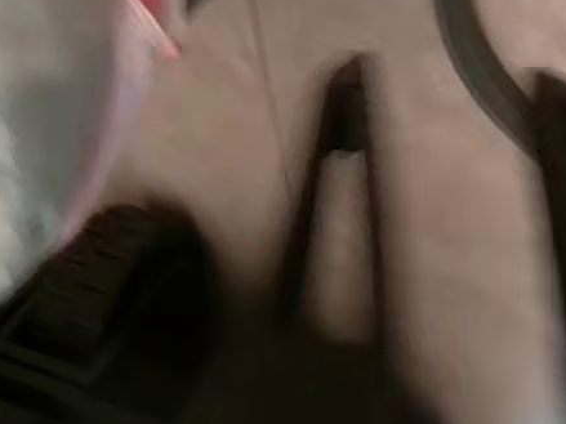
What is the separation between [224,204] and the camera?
24.70 inches

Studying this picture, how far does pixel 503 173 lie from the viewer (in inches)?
18.99

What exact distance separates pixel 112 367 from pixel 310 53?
9.49 inches

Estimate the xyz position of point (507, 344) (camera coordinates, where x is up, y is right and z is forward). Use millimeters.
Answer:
(-95, 163, 590)

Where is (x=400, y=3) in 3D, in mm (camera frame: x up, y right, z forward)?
(114, 64, 434)

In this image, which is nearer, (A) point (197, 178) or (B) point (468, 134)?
(B) point (468, 134)

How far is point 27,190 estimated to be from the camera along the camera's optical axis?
19.3cm

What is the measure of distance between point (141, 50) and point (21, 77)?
0.03 m

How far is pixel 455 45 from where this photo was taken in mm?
421

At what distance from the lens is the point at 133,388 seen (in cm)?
55.1

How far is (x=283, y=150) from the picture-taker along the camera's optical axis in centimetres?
55.7

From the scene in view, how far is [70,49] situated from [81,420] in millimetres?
396

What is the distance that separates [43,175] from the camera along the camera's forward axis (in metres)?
0.19

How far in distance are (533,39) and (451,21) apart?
0.04 metres

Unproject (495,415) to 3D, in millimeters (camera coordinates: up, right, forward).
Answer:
(-161, 171, 656)

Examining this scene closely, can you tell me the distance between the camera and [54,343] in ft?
1.87

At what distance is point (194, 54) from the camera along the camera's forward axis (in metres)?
0.53

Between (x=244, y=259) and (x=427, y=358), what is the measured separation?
164 millimetres

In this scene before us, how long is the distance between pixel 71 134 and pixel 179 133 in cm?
40.8
